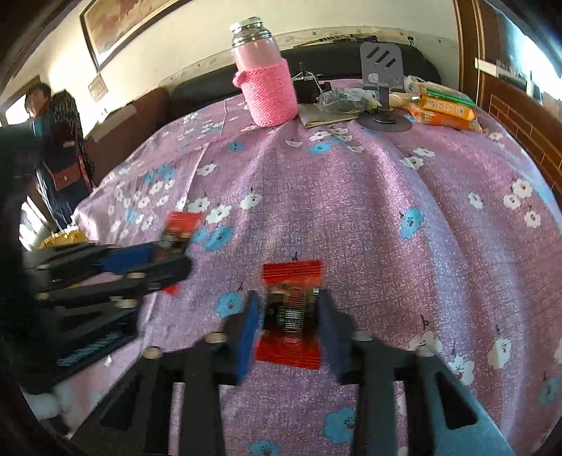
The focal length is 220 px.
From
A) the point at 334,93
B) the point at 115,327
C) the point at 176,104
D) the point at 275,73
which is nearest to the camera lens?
the point at 115,327

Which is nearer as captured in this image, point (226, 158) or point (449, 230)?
point (449, 230)

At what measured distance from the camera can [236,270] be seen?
0.15m

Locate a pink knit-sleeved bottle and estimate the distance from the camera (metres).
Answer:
(265, 84), 0.241 metres

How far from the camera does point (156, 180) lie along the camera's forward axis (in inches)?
10.61

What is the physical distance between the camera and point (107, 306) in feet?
0.22

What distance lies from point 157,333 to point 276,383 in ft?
0.32

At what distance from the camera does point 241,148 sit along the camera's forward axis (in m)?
0.27

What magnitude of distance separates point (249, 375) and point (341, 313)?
64 millimetres

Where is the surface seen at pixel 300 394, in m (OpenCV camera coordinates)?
(0.007, 0.081, 0.093)

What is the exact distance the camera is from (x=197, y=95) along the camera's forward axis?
116.7 centimetres

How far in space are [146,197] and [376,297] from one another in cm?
30.3

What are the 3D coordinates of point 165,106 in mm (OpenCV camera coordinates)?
(-976, -1093, 1287)

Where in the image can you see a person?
(53, 140)

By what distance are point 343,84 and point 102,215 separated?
0.52m

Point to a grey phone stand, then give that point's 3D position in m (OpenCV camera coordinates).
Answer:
[383,81], at (0.126, -0.209, 0.203)

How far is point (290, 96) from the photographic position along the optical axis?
26.8 cm

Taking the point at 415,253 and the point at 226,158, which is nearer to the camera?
the point at 415,253

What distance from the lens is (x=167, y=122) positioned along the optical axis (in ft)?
4.31

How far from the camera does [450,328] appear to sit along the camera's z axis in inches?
3.30
